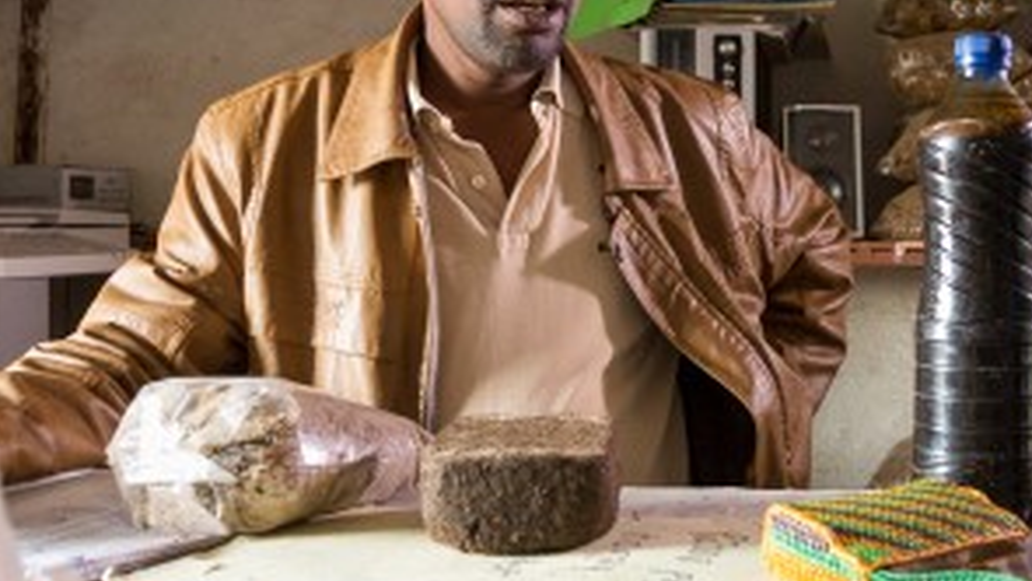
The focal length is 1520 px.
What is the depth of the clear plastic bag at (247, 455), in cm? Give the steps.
Endpoints: (106, 455), (421, 455)
True size ≈ 18.1 cm
Apparent size = 421 − 106 = 315 px
Distance from the camera = focal length × true size ÷ apparent size = 1520 × 18.1 ÷ 315 = 87.3 cm
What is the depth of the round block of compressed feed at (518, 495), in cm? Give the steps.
Endpoints: (418, 486), (620, 486)
True size ≈ 11.2 cm
Apparent size = 620 − 418 = 202 px
Distance from the camera = focal length × true size ÷ apparent size = 1520 × 11.2 ÷ 202 = 84.3 cm
